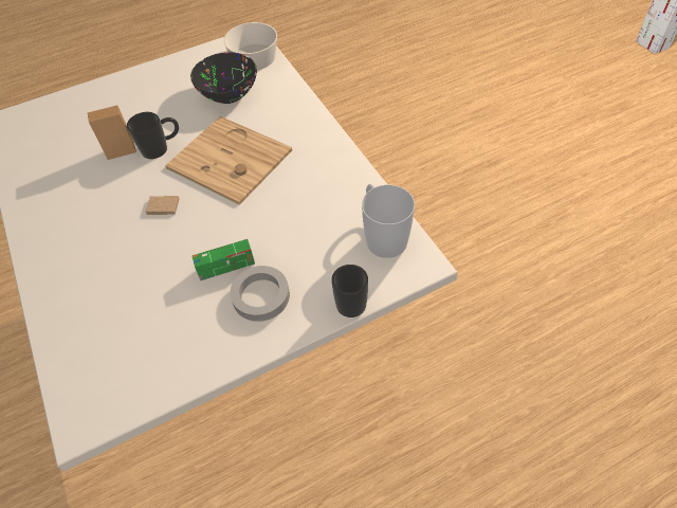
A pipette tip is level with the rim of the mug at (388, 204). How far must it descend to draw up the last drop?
approximately 11 centimeters

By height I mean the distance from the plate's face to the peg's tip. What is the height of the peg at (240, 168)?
approximately 1 centimeter

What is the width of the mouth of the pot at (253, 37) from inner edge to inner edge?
approximately 14 centimeters

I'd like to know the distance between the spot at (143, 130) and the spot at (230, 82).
approximately 28 centimeters

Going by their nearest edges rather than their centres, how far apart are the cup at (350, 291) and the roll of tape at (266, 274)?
approximately 9 centimeters

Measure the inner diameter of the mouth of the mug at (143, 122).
approximately 7 centimeters

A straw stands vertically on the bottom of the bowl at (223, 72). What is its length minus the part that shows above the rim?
approximately 7 centimeters

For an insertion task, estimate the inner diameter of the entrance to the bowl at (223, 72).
approximately 16 centimeters

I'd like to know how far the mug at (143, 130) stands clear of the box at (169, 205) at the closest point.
approximately 13 centimeters

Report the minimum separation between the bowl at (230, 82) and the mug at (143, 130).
approximately 10 centimeters

